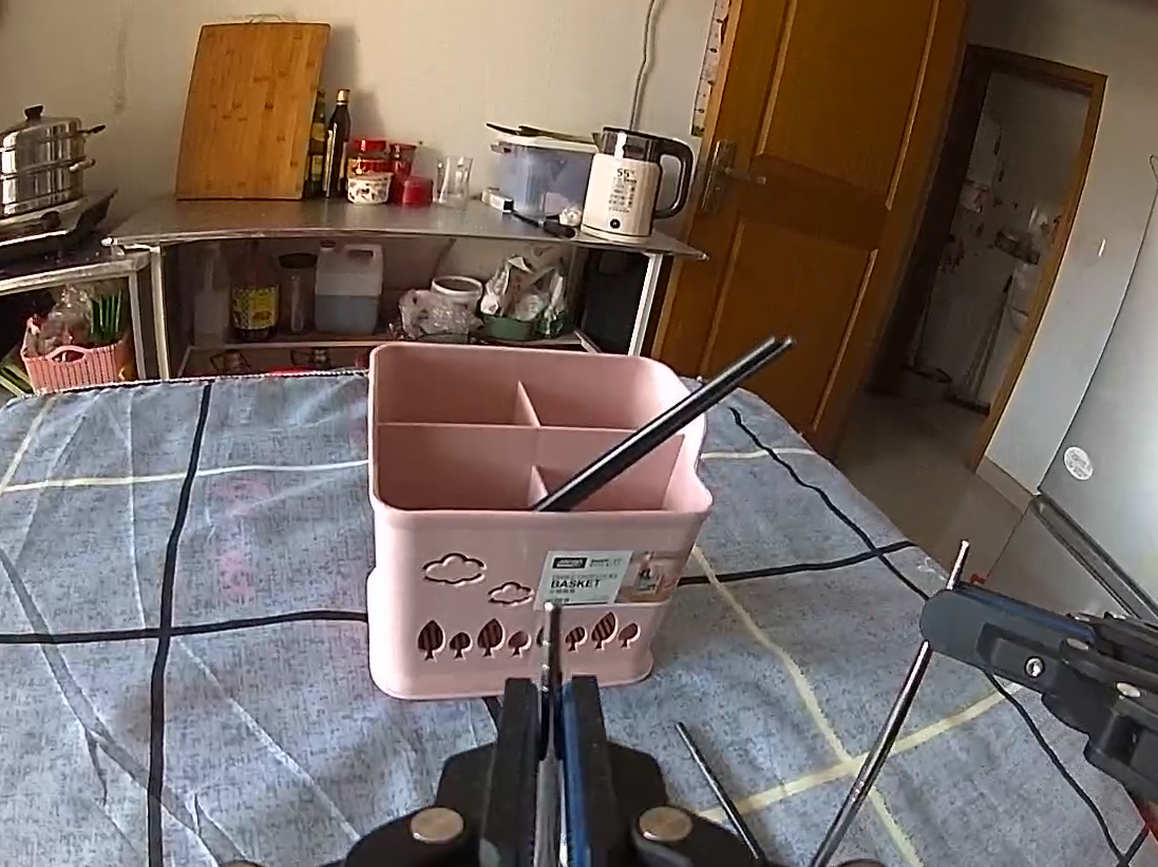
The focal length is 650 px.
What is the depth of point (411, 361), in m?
0.30
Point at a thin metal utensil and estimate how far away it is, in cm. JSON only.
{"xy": [699, 401], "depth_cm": 21.2}
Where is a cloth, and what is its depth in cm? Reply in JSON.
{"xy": [277, 715], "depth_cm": 27.6}
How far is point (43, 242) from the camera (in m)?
0.81
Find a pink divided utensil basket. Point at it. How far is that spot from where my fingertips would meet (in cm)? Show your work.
Where the fingertips would meet: pixel (544, 698), depth ≈ 13.1 cm
Pink divided utensil basket: pixel (476, 435), depth ≈ 27.9 cm
Forward = object depth - fingertip depth = 27.9 - 13.1 = 14.8 cm
Right of the fingertips ≈ -3.0 cm
Down from the fingertips ≈ -7.5 cm
Straight-line distance = √(forward² + right² + down²) = √(14.8² + (-3.0)² + (-7.5)²) = 16.9 cm
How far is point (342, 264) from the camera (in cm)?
135.7
